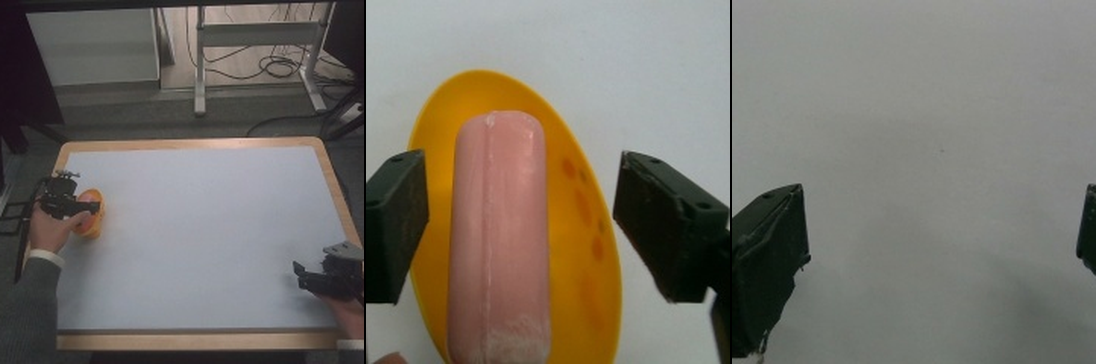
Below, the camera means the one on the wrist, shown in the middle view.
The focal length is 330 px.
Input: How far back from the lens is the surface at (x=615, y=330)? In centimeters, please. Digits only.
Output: 11.0
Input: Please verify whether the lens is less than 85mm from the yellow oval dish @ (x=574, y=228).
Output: no
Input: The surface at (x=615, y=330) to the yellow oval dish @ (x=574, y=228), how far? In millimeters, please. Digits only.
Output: 43
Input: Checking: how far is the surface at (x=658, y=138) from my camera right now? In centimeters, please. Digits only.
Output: 20.1
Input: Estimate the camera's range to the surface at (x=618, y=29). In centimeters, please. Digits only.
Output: 22.2
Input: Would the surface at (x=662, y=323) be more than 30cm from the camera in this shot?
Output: no
